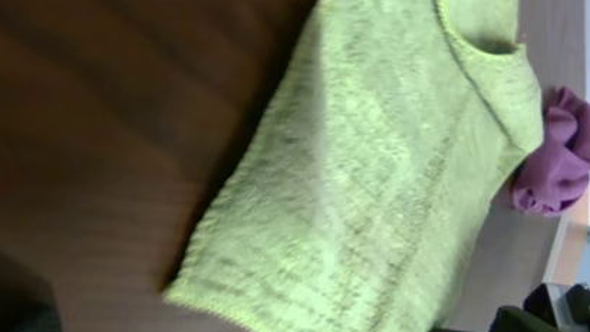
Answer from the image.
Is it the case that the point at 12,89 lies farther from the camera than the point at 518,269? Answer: No
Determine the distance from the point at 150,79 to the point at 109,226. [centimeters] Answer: 3.4 cm
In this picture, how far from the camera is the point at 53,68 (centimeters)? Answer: 8.3 cm
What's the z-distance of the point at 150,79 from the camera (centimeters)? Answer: 10.1 cm
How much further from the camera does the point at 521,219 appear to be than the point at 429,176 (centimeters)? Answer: 34.8 cm
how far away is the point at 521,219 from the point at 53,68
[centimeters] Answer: 62.1 cm
